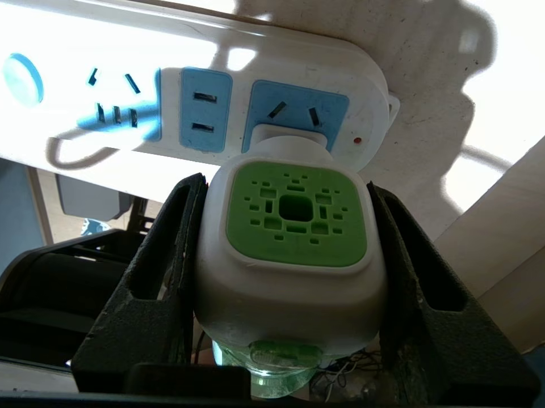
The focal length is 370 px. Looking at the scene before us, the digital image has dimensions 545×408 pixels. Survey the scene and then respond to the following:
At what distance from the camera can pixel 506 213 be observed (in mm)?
1214

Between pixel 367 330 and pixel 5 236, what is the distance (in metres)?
1.298

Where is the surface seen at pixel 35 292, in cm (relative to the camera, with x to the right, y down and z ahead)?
(-27.4, 10.3, 40.7)

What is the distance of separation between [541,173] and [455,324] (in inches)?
49.95

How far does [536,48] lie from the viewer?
5.91 inches

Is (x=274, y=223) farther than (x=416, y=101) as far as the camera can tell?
No

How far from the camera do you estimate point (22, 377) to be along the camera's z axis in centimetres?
32.0

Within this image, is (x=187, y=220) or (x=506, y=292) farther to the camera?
(x=506, y=292)

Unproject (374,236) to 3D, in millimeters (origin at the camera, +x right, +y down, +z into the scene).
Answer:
(25, 8, 91)

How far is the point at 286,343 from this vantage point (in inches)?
3.42

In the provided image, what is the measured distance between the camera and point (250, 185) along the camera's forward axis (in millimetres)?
94

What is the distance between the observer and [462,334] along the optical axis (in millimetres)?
72

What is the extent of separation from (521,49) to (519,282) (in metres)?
1.466

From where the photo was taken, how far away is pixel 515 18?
0.144m

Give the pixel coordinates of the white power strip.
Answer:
[283, 63]

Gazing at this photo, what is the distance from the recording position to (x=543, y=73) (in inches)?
6.13

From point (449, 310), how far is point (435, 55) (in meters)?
0.116

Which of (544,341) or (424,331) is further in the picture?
(544,341)
